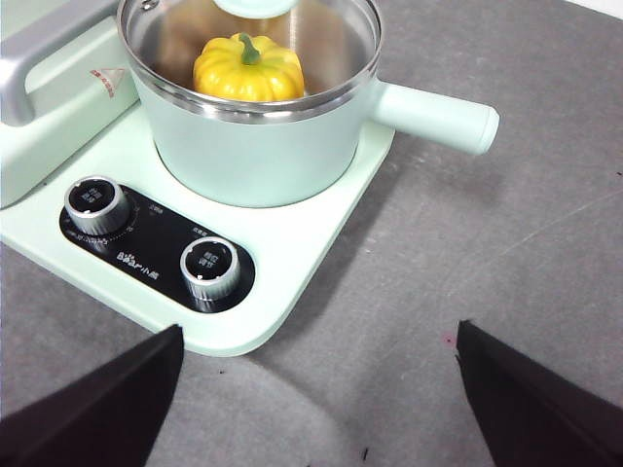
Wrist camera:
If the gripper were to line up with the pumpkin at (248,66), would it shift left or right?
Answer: Left
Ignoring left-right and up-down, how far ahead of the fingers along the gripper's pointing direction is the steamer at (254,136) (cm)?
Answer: 14 cm
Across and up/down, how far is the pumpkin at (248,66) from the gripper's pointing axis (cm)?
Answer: 5 cm left, then 7 cm up
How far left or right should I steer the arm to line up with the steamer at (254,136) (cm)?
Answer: 4 cm left
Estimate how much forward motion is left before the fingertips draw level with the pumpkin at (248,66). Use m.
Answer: 0.22 m
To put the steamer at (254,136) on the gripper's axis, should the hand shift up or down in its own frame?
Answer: Up
